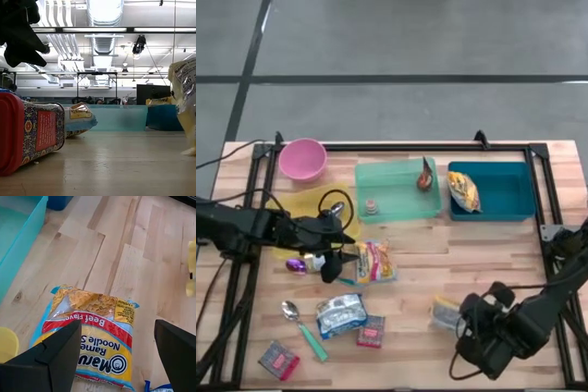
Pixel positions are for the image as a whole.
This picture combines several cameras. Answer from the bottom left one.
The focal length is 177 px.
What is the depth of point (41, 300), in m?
0.261
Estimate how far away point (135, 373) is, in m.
0.245
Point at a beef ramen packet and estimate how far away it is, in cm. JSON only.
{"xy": [88, 340], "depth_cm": 19.8}
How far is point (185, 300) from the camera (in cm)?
33.8
